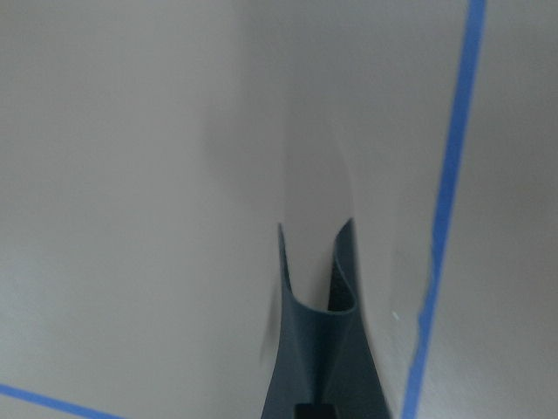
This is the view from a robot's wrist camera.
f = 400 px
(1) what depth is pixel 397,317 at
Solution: 24.9 cm
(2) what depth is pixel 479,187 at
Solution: 22.8 cm
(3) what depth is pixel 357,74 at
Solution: 22.7 cm
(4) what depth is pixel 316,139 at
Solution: 23.8 cm
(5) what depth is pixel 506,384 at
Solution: 24.3 cm
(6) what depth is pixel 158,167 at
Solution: 26.1 cm
